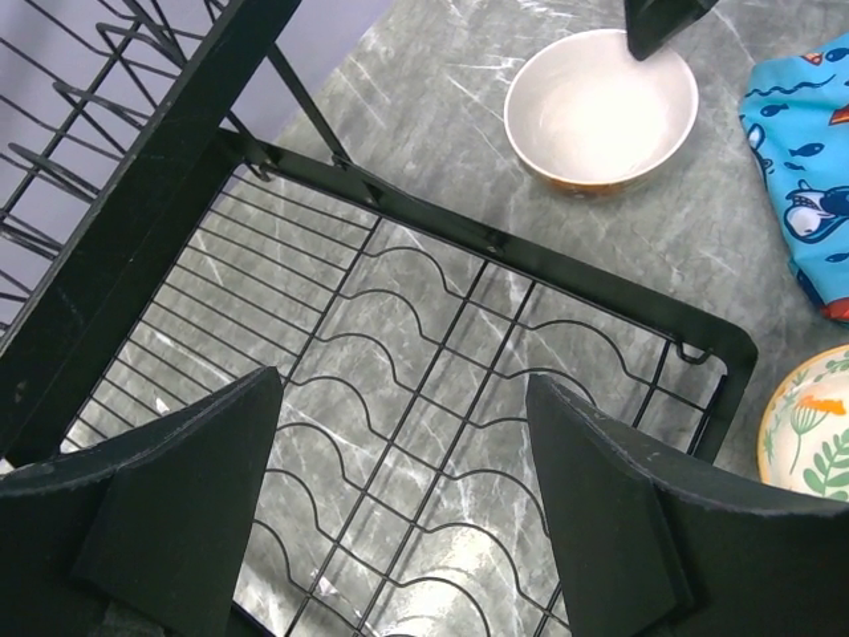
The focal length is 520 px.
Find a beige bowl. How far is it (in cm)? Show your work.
Location: (597, 118)
Opposite edges: (557, 43), (645, 174)
Size in the image = sqrt((645 - 557)^2 + (174 - 43)^2) = 158 px
Actual size: about 10.8 cm
Depth = focal length * actual size / size in the image = 520 * 10.8 / 158 = 35.5 cm
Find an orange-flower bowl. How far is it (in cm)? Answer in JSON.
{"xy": [803, 437], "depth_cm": 29.4}
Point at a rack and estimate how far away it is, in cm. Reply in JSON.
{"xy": [226, 252], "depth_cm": 44.0}
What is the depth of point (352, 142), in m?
0.445
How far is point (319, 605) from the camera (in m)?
0.336
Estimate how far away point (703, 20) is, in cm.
39.5
